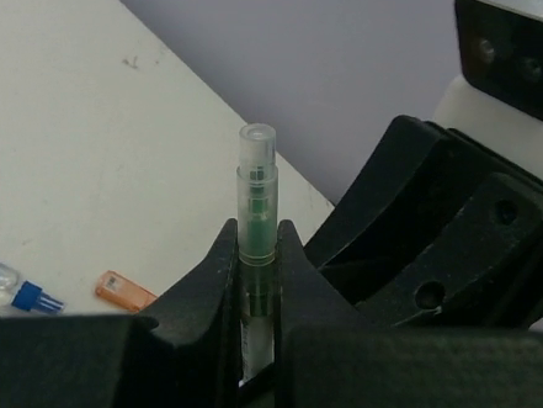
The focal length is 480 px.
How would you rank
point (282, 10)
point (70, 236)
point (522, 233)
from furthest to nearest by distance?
point (282, 10) → point (70, 236) → point (522, 233)

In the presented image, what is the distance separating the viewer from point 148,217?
22.02 inches

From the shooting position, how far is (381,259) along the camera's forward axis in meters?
0.179

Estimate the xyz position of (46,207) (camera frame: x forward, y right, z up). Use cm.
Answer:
(50.0, -23.2, -0.3)

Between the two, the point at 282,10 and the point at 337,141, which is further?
the point at 337,141

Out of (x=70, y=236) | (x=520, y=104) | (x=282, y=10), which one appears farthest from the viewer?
(x=282, y=10)

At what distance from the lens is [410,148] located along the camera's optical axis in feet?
0.547

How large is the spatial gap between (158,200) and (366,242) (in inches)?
17.59

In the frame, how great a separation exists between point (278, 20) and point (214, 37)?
12.5cm

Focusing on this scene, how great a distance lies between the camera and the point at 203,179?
0.646 m

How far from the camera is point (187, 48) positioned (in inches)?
32.50

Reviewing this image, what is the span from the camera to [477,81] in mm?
164

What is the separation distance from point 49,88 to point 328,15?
0.395m

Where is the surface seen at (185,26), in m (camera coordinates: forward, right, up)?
(0.810, -0.148, 0.305)

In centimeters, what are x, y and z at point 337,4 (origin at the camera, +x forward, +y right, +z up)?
(67.4, 9.6, 28.8)

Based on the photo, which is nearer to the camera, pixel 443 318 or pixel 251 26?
pixel 443 318

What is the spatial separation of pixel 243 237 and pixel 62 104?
0.549m

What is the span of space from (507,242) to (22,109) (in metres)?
0.567

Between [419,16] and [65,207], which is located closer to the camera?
[65,207]

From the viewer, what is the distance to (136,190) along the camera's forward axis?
0.575 metres

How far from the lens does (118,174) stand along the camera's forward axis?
57.5 centimetres

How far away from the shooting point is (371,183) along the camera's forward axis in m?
0.172

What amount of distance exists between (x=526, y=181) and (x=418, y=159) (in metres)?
0.035
